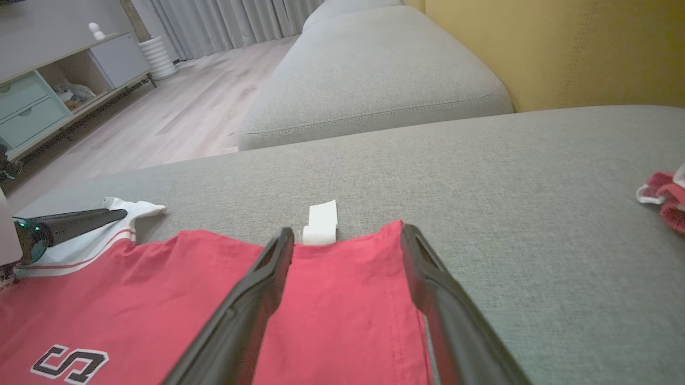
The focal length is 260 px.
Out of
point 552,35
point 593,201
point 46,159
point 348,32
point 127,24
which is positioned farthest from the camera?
point 127,24

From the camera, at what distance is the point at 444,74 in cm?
51.0

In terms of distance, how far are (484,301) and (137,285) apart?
263 millimetres

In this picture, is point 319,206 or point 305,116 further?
point 305,116

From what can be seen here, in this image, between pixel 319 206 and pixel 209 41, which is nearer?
pixel 319 206

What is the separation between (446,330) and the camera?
6.7 cm

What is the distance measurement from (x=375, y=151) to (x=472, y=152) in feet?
0.34

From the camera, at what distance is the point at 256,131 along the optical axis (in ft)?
1.73

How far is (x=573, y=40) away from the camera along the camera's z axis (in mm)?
368

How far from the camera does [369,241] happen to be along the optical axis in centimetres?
19.5

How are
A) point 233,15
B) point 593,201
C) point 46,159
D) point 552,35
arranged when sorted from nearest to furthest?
point 593,201
point 552,35
point 46,159
point 233,15

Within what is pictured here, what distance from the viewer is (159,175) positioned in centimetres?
38.4

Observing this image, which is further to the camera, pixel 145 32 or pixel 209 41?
pixel 209 41

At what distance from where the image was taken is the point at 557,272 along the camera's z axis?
0.17m

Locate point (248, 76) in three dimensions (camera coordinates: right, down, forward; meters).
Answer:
(-0.771, -1.126, 2.140)

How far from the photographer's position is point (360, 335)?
155 mm

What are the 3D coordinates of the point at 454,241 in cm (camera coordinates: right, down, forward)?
(8.2, 2.1, 19.4)

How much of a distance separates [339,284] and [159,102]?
2.63 metres

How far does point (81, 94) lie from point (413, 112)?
2744 millimetres

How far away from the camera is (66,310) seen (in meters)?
0.21

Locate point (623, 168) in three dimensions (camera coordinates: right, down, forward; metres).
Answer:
(0.248, -0.040, 0.221)

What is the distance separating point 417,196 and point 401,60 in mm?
472

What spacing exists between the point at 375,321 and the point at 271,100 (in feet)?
1.79
